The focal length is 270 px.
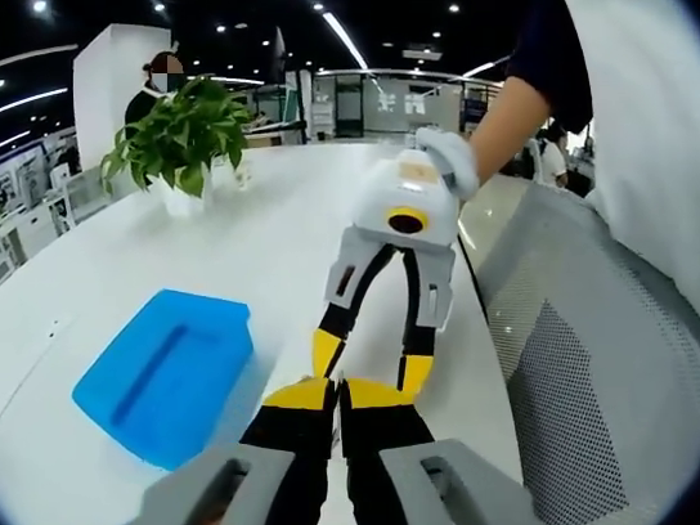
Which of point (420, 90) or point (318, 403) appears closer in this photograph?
point (318, 403)

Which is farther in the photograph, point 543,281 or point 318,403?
point 543,281

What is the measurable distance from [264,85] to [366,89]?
6.928ft

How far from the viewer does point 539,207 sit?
27.0 centimetres

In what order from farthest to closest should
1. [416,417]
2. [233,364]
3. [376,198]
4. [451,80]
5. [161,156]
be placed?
[451,80] > [161,156] > [233,364] > [376,198] > [416,417]

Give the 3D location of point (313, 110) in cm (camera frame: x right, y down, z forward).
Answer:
(-73.5, -319.5, 502.6)

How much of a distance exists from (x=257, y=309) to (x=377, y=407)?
256mm

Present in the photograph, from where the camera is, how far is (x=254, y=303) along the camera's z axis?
1.043 ft

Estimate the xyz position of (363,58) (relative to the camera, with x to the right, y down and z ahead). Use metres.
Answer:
(0.337, -4.118, 4.375)

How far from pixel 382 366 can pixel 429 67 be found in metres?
6.168

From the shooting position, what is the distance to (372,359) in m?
0.249

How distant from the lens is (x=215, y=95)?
48.2cm

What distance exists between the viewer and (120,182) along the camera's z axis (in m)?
1.853

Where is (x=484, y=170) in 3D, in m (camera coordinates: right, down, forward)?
(0.148, -0.099, 0.260)

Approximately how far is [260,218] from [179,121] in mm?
277

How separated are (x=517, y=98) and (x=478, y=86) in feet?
20.150

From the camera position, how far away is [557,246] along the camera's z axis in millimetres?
238

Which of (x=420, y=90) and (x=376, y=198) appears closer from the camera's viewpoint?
(x=376, y=198)

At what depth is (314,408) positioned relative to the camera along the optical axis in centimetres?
8.4

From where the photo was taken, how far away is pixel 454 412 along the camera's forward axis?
193 millimetres

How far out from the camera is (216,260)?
0.403m

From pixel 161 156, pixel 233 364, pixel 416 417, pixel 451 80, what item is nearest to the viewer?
pixel 416 417

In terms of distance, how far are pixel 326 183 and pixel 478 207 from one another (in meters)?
2.817
